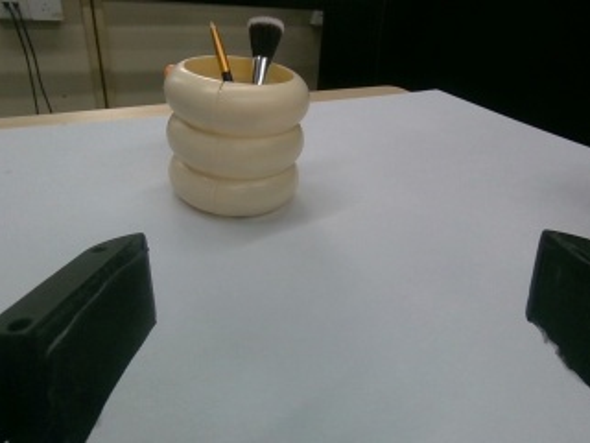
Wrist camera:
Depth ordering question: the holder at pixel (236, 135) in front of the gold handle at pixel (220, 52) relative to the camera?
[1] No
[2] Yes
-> 2
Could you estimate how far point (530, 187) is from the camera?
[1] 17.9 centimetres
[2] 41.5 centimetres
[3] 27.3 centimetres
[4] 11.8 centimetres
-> 2
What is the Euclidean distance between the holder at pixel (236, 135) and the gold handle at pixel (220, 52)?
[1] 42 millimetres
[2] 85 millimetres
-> 2
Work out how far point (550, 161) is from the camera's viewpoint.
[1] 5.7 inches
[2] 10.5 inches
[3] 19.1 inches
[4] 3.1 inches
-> 3
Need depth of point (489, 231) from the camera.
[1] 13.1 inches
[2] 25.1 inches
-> 1
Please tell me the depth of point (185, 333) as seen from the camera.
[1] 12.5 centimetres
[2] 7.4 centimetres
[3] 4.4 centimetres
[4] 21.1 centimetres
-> 4
